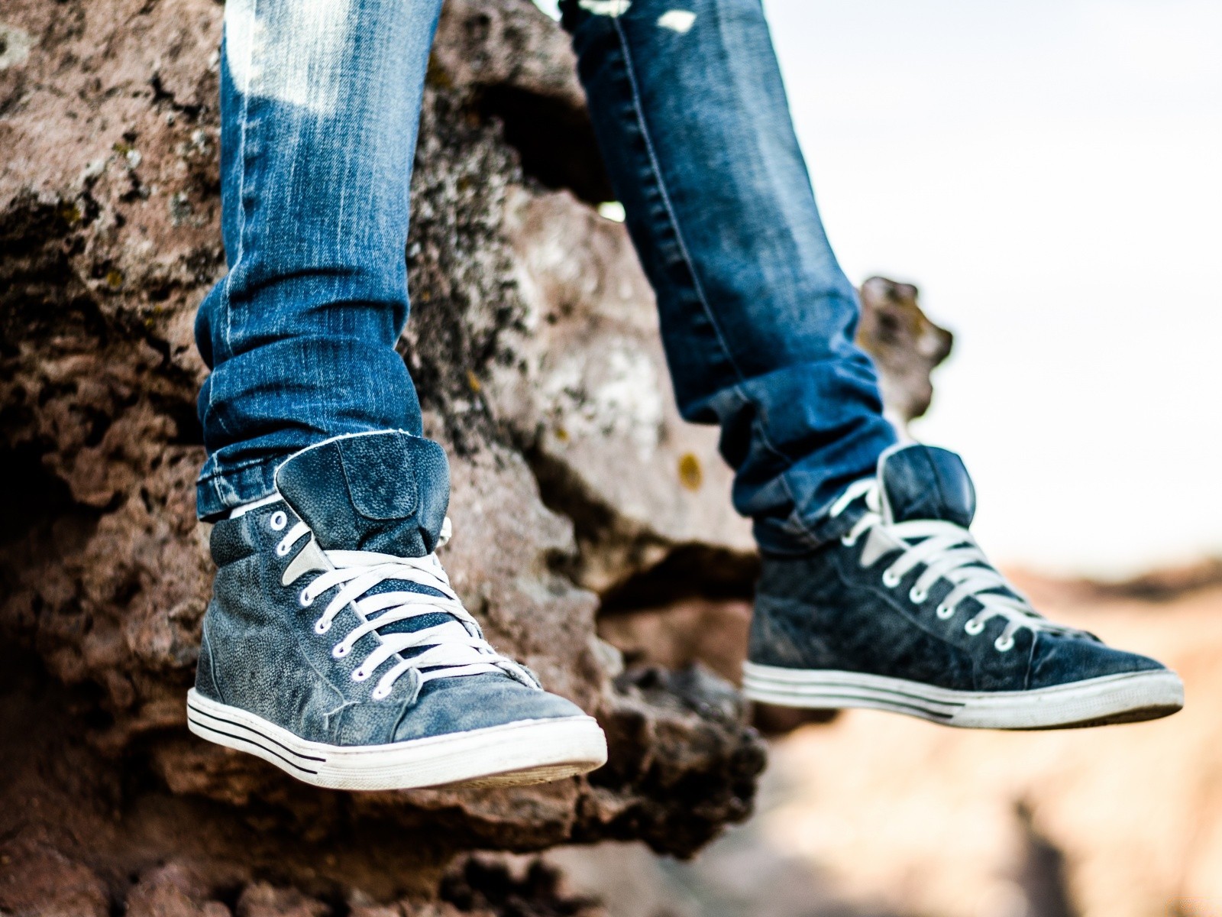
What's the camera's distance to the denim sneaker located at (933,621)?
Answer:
approximately 0.680 m
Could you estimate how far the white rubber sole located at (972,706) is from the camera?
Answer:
approximately 0.659 m
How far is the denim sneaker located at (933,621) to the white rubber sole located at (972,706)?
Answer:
approximately 0.053 m
